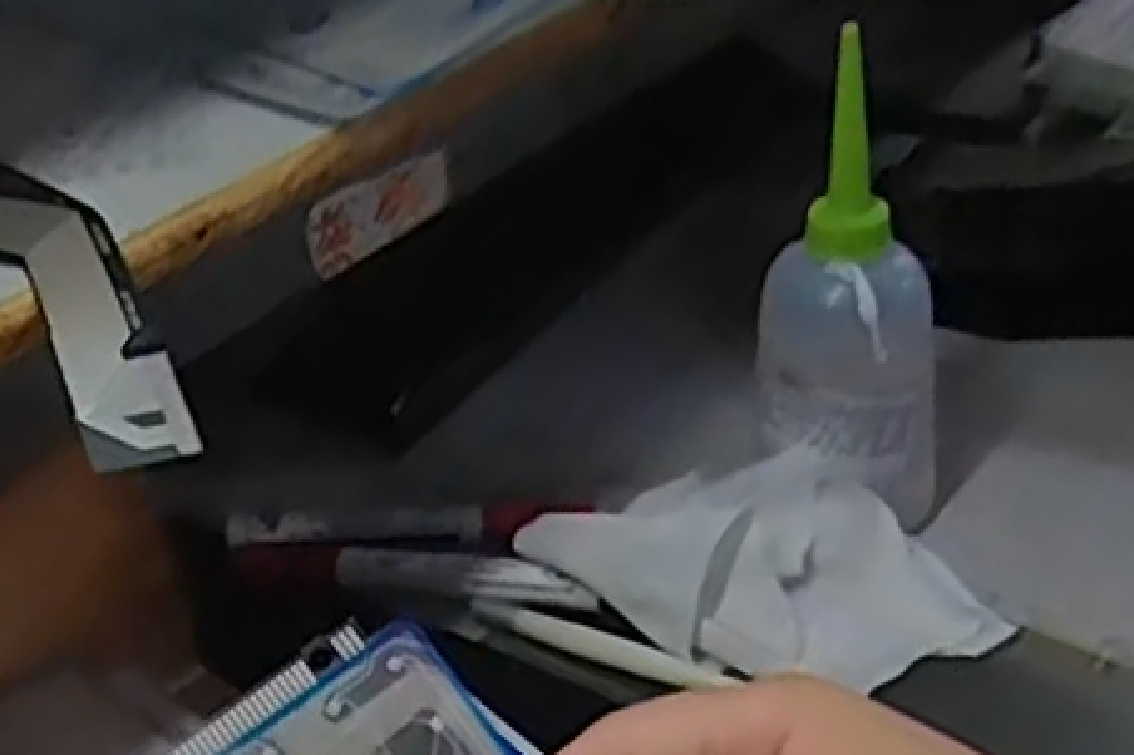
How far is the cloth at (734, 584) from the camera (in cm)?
49.3
